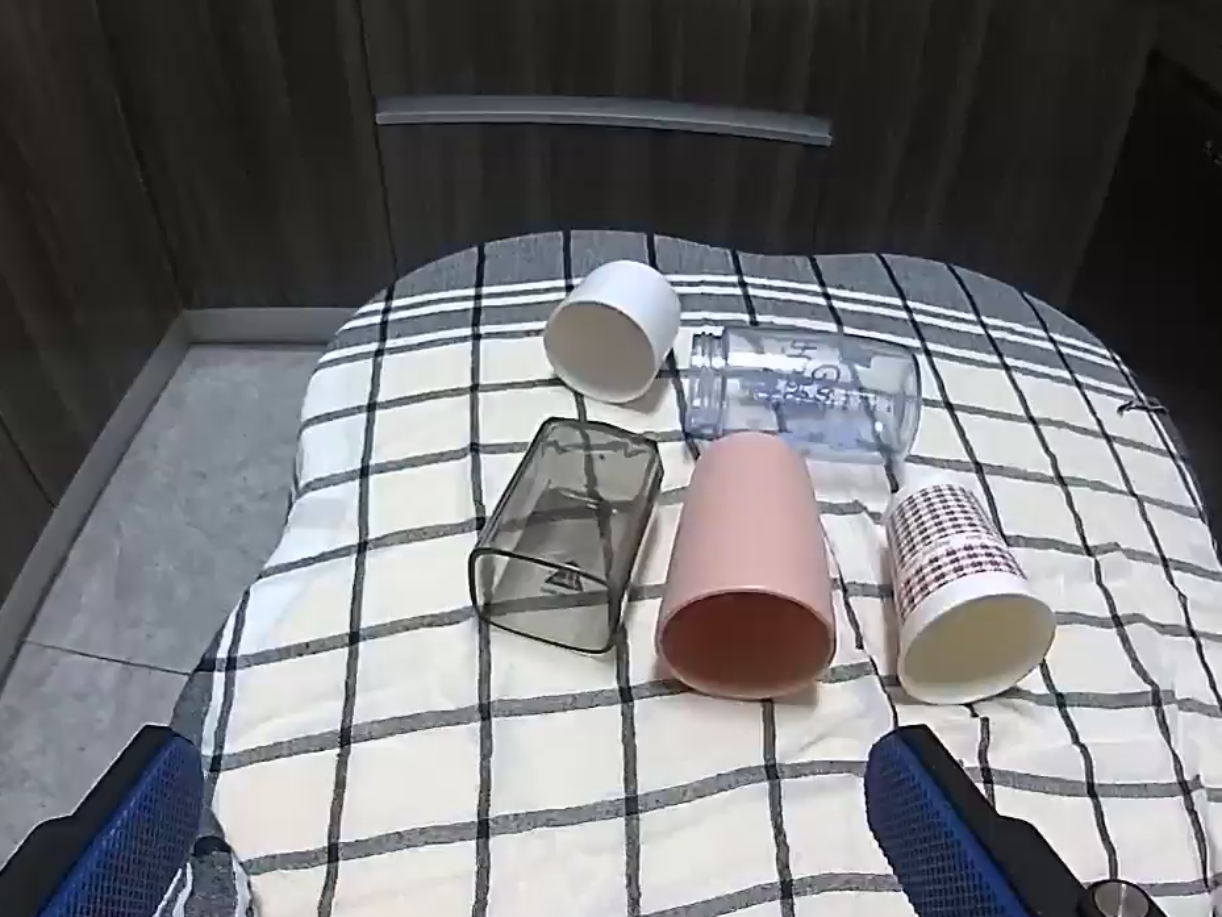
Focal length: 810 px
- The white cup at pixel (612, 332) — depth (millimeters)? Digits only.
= 438
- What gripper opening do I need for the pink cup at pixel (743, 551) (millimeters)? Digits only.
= 66
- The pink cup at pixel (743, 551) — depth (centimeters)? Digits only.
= 31.0
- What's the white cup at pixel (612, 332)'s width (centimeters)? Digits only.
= 6.4
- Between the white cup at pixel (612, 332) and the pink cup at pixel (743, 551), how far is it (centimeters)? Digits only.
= 17.5
